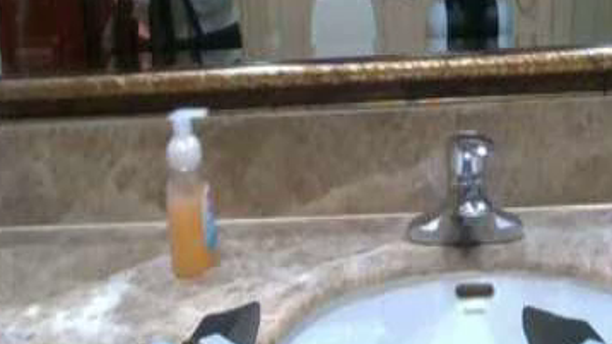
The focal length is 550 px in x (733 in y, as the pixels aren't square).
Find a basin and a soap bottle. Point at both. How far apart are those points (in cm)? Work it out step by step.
Basin: at (447, 327), depth: about 63.2 cm
Soap bottle: at (192, 228), depth: about 66.1 cm
Gap across the image: about 31.3 cm
Depth gap = 66.1 - 63.2 = 2.9 cm
Total distance = sqrt(gap across the image^2 + depth gap^2) = sqrt(31.3^2 + 2.9^2) = 31.4 cm
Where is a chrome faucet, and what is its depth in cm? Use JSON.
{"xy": [469, 223], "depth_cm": 68.2}
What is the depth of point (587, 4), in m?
2.780
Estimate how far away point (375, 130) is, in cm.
75.4
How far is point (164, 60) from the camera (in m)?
1.659
